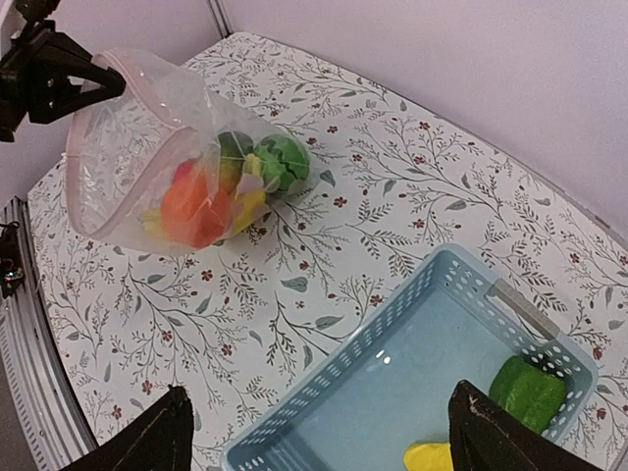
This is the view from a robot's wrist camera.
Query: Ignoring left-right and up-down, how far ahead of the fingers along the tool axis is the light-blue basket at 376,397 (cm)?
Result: 14.9 cm
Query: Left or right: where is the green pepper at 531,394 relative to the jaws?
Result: Right
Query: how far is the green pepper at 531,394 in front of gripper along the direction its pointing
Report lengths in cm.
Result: 8.3 cm
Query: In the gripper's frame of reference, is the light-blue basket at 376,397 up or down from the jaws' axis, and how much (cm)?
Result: Down: 19.9 cm
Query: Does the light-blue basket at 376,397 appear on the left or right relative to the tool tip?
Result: Right
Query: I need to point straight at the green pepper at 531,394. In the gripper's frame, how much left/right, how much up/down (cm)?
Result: Right: 19.0 cm, down: 13.9 cm
